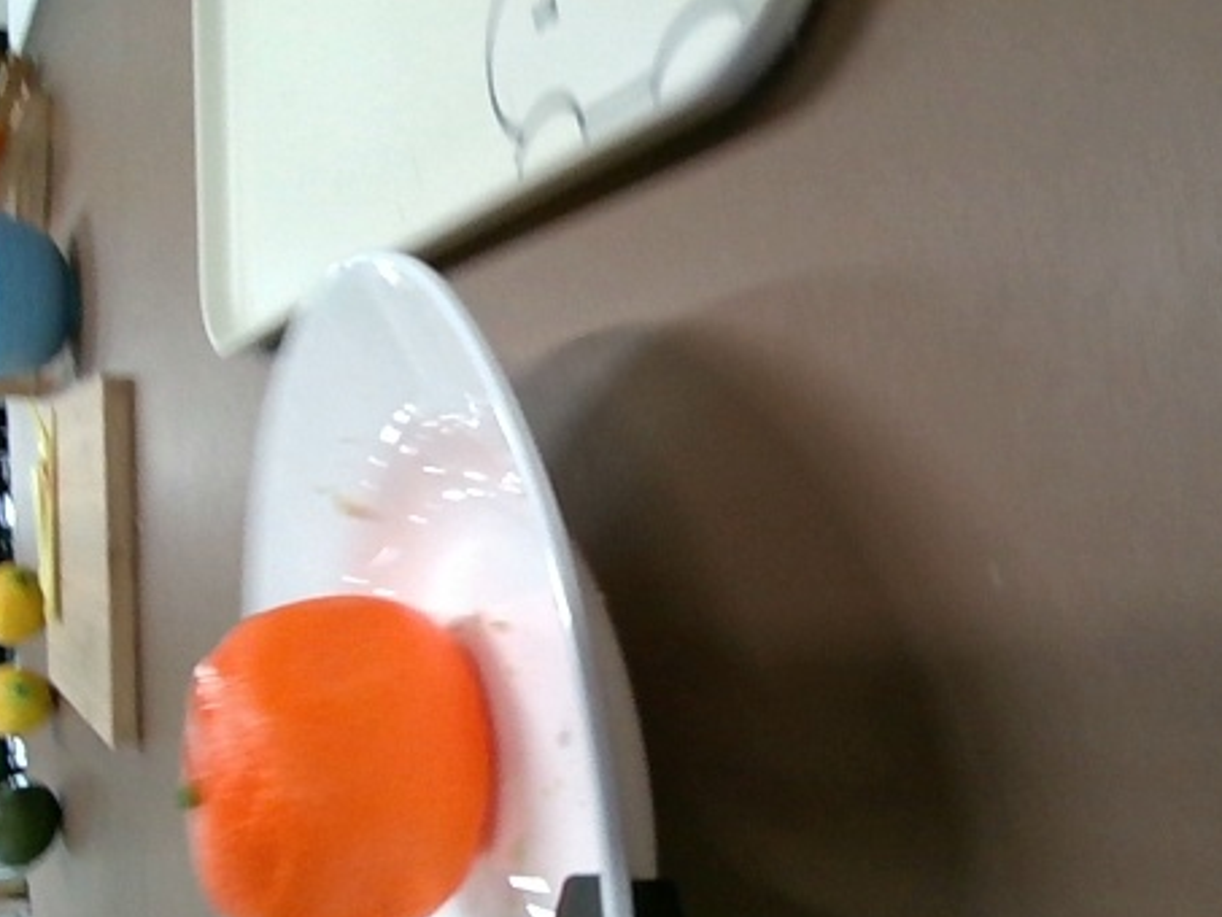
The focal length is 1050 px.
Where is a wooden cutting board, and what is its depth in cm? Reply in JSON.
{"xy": [87, 516], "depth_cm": 71.3}
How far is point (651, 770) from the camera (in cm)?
21.7
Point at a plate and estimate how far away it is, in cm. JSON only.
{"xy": [400, 476], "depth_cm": 24.3}
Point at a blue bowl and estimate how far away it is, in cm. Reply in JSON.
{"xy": [28, 289], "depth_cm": 80.1}
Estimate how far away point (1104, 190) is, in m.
0.134
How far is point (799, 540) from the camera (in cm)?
18.1
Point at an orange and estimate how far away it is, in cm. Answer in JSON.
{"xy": [338, 732], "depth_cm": 19.8}
